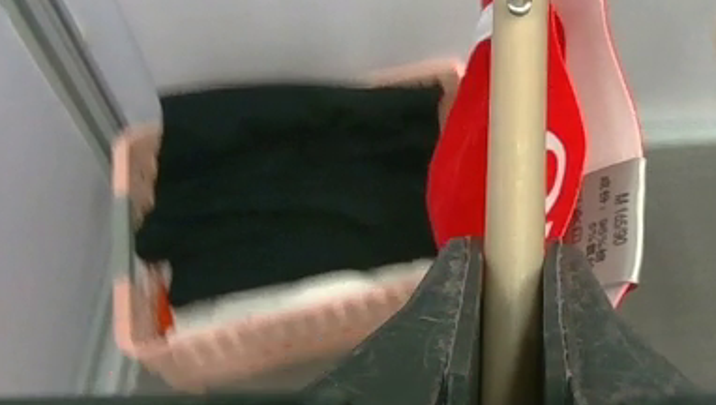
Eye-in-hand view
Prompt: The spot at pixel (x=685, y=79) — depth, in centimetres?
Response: about 69.7 cm

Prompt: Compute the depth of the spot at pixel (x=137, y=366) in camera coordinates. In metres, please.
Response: about 0.671 m

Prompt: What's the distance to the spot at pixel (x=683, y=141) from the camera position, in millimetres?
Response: about 724 mm

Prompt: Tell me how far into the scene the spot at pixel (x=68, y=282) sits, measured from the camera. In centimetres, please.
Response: about 70.8 cm

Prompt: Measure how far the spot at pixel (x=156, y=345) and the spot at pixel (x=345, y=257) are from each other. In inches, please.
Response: about 5.7 in

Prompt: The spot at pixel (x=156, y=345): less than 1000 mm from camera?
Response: yep

